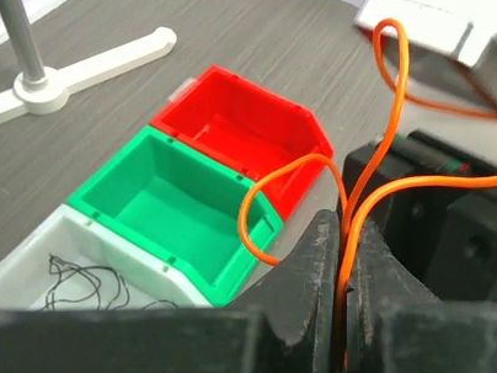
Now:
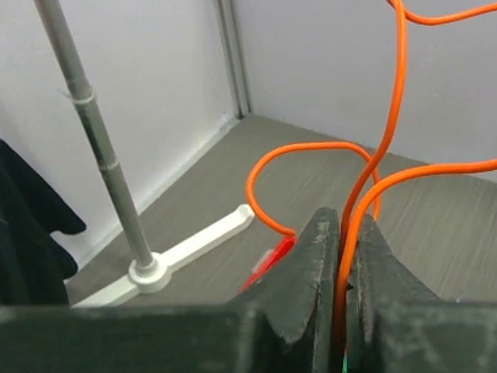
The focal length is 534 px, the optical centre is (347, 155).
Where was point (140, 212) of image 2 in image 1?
[33, 19]
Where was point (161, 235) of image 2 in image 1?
[59, 49]
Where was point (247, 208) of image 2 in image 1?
[169, 33]
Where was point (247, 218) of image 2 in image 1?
[168, 44]
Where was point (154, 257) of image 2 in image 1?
[47, 72]
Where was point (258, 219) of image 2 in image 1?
[181, 47]
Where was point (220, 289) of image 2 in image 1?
[129, 120]
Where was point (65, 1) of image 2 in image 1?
out of view
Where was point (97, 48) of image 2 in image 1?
out of view
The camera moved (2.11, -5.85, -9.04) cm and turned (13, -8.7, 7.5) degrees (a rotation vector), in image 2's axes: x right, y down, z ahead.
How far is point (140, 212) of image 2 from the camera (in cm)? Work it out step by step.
Same point in image 1: (33, 19)
Lens distortion: small
With the camera's turn undone = (33, 19) rotated by (-13, 8.7, -7.5) degrees = (133, 181)
Shift in y = 181 - 212 = -31 px
Pixels from centre = 181 - 155 = 26 px
Depth = (focal length * move down - pixels from centre * move ahead) / shift = (534 * (-5.85) - 26 * (-9.04)) / (-31) = (-3123.9 - (-235.04)) / (-31) = -2888.86 / (-31) = 93.2 cm
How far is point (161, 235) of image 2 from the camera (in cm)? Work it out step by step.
Same point in image 1: (59, 49)
Lens distortion: small
With the camera's turn undone = (59, 49) rotated by (-13, 8.7, -7.5) degrees = (156, 205)
Shift in y = 205 - 235 = -30 px
Pixels from centre = 205 - 155 = 50 px
Depth = (focal length * move down - pixels from centre * move ahead) / shift = (534 * (-5.85) - 50 * (-9.04)) / (-30) = (-3123.9 - (-452)) / (-30) = -2671.9 / (-30) = 89.1 cm
